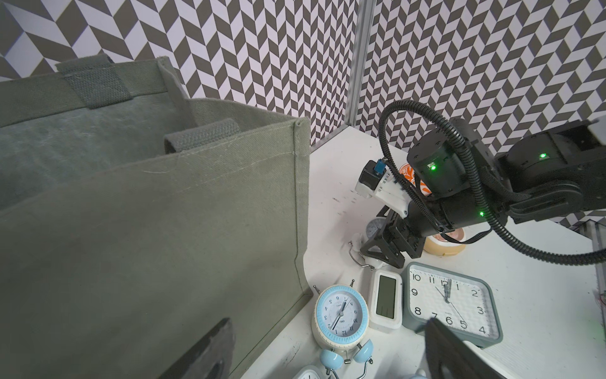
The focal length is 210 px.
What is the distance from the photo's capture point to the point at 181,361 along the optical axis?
0.065 meters

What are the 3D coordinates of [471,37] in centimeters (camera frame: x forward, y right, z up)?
(50.2, 36.4, 36.1)

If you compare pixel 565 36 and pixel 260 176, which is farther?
pixel 565 36

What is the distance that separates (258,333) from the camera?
0.294m

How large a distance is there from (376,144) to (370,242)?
410 millimetres

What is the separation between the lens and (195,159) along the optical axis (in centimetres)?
12.0

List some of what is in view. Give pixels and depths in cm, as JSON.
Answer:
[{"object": "grey rectangular clock", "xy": [450, 305], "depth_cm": 33.5}, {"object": "small digital clock", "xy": [386, 300], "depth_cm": 34.5}, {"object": "blue-faced clock", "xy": [339, 316], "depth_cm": 30.9}]

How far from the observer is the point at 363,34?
0.616 meters

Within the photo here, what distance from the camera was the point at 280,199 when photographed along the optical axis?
188mm

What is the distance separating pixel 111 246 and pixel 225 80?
0.362 m

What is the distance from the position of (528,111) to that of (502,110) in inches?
1.99

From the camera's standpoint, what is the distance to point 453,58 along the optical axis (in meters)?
0.542

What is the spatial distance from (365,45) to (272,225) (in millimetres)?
660

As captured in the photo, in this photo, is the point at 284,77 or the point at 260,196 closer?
the point at 260,196

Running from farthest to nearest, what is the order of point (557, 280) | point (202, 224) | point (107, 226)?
point (557, 280), point (202, 224), point (107, 226)

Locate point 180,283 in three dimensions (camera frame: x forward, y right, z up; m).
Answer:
(0.156, -0.100, -0.058)

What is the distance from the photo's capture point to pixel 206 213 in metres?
0.141

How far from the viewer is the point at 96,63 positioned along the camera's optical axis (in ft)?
0.657
